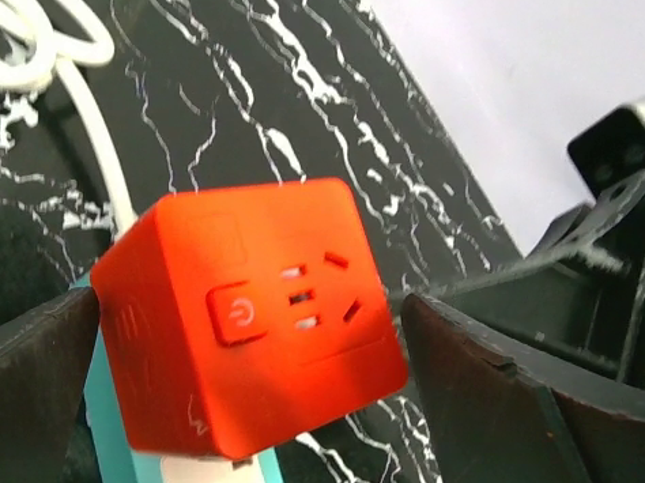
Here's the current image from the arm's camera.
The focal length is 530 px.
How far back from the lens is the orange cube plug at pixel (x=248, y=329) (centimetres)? Maybe 11.8 centimetres.
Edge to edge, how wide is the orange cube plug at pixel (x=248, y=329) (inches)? My estimate is 3.0 inches.
